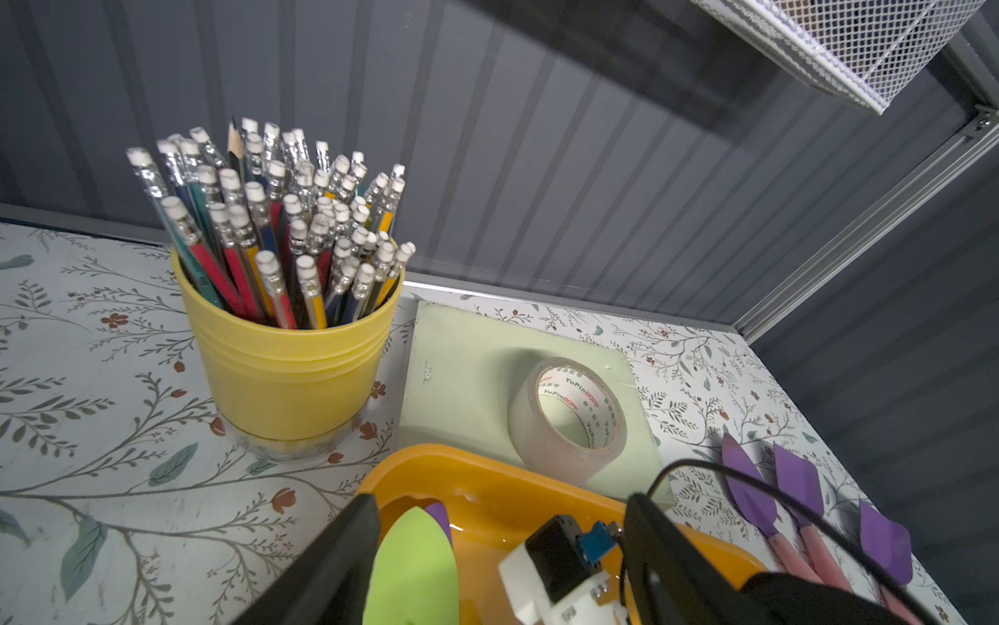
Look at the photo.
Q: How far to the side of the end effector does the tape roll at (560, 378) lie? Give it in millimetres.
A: Best guess: 60 mm right.
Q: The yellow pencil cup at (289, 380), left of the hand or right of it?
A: Confirmed: left.
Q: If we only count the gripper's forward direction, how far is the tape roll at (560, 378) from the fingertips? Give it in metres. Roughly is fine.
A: Approx. 0.21 m.
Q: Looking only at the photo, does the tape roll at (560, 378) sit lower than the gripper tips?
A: No.
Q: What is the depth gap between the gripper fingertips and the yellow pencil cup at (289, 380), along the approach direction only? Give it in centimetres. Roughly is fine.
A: Around 9 cm forward.
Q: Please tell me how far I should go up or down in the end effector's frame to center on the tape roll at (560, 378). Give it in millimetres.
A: Shift 121 mm down.
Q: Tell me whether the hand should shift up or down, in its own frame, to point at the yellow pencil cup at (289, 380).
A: The gripper should go down.
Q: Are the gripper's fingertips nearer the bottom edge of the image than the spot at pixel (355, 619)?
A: No.
